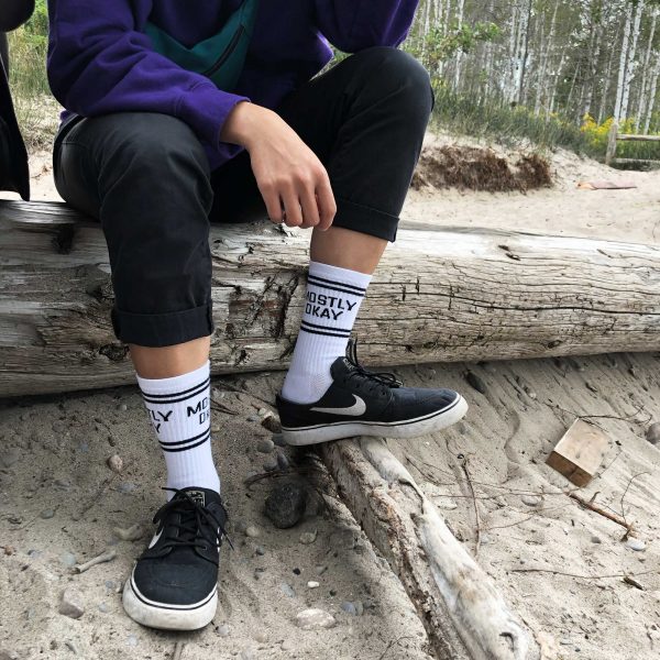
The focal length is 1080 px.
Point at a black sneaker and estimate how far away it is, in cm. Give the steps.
Pixel: (367, 407)
Edges: (279, 411), (466, 403)
Size in the image = √((466 - 279)² + (411 - 403)²) = 187 px
Real size ≈ 27.9 cm
Distance = focal length × real size / size in the image = 1080 × 27.9 / 187 = 161.1 cm
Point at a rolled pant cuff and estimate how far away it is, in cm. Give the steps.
Pixel: (163, 326)
Edges: (114, 329), (212, 322)
Size in the image = √((212 - 114)² + (329 - 322)²) = 98 px
Real size ≈ 12.2 cm
Distance = focal length × real size / size in the image = 1080 × 12.2 / 98 = 134.4 cm
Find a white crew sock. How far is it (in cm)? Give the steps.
Pixel: (323, 329)
Edges: (299, 403), (343, 268)
Size in the image = √((343 - 299)² + (403 - 268)²) = 142 px
Real size ≈ 20.9 cm
Distance = focal length × real size / size in the image = 1080 × 20.9 / 142 = 159.0 cm
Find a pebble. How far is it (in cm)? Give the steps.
Pixel: (286, 505)
Edges: (274, 525), (298, 485)
Size in the image = √((298 - 274)² + (525 - 485)²) = 47 px
Real size ≈ 6.9 cm
Distance = focal length × real size / size in the image = 1080 × 6.9 / 47 = 158.6 cm
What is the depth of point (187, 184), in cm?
133.5
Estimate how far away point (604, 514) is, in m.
1.854
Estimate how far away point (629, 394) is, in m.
2.358
